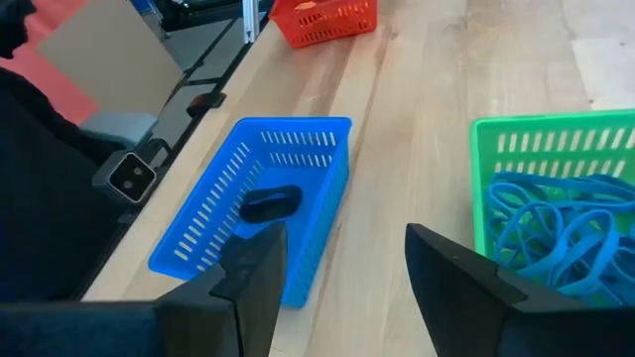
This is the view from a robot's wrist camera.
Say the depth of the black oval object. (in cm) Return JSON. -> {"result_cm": 28.0}
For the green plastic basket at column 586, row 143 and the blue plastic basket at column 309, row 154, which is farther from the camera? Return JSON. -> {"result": "blue plastic basket"}
